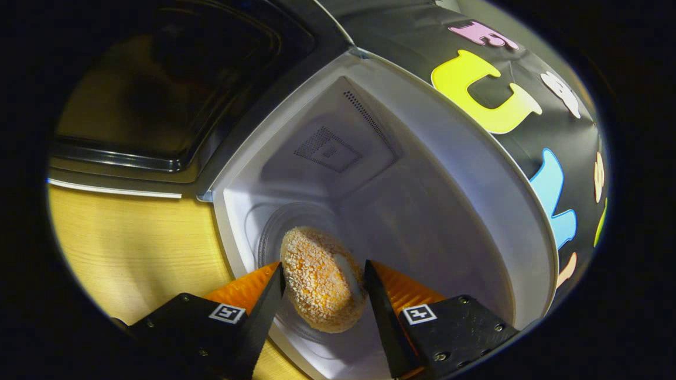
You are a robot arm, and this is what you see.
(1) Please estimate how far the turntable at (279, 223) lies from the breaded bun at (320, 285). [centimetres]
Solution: 10.8
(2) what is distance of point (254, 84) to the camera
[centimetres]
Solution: 10.7
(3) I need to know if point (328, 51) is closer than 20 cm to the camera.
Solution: yes
